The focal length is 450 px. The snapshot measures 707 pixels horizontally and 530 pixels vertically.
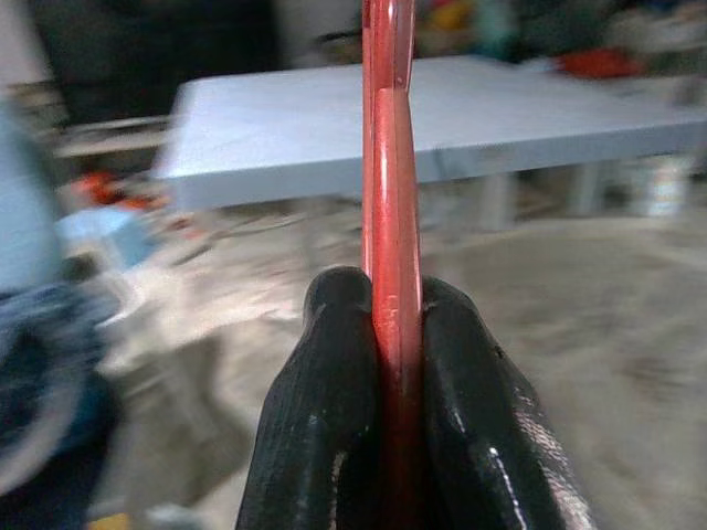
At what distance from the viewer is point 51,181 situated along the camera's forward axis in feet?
3.083

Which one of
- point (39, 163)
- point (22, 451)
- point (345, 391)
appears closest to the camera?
point (345, 391)

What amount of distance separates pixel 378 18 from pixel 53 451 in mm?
409

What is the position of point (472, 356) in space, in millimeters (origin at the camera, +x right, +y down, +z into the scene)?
(16, 13, 63)

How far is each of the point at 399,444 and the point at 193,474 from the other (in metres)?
1.039

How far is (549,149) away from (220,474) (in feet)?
2.888

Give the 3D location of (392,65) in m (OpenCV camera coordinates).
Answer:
(0.008, -0.046, 0.106)

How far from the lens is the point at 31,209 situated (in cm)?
85.9

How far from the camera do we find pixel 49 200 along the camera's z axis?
2.944 feet

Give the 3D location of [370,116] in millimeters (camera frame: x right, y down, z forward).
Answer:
(3, -36, 110)

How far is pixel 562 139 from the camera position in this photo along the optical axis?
0.576 meters

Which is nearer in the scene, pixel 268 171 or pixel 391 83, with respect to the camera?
pixel 391 83

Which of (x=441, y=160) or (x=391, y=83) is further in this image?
(x=441, y=160)

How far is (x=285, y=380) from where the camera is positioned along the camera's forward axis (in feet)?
0.209

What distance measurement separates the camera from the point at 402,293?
78 mm

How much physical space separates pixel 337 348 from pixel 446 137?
0.542 m

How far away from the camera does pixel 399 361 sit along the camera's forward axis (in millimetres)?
71

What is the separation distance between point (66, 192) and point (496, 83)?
915mm

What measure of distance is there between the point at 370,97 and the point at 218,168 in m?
0.419

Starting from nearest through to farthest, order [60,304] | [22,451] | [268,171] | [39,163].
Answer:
[22,451] → [60,304] → [268,171] → [39,163]

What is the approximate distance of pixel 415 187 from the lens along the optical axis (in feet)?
0.312

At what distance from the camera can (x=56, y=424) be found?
36.2cm

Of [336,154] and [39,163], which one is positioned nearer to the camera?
[336,154]
